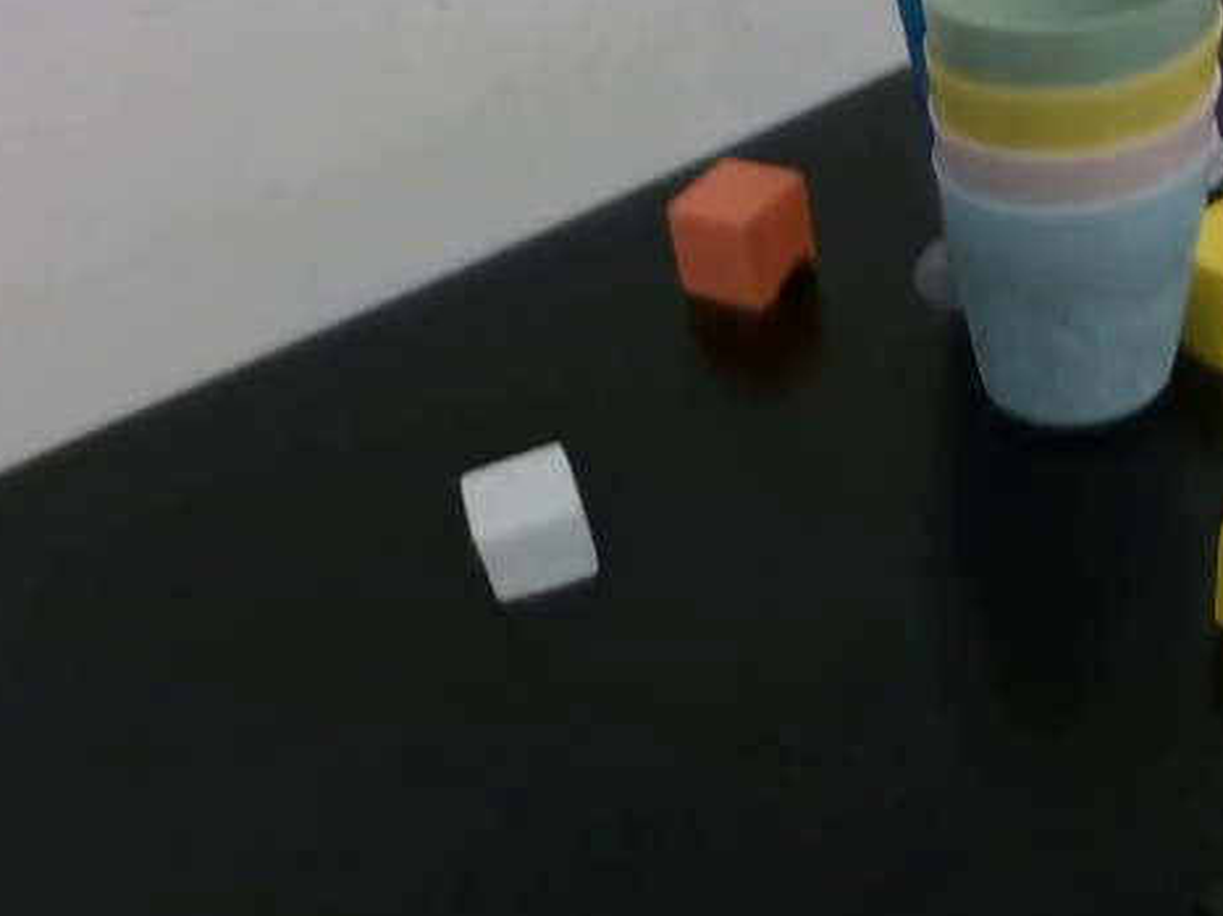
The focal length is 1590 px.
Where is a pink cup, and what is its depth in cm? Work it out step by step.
Position in the image: (1024, 177)
Edge pixels: (944, 173), (1216, 127)
Size in the image = sqrt((1216 - 944)**2 + (173 - 127)**2) = 276 px
Physical size ~ 7.3 cm
Depth = focal length * physical size / size in the image = 1590 * 7.3 / 276 = 42.1 cm
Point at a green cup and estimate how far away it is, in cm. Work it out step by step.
Position in the image: (1082, 40)
Edge pixels: (927, 17), (1216, 17)
Size in the image = 1216 - 927 = 289 px
Physical size ~ 7.2 cm
Depth = focal length * physical size / size in the image = 1590 * 7.2 / 289 = 39.6 cm
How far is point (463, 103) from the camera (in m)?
0.629
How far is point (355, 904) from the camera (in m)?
0.416
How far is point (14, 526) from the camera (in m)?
0.579
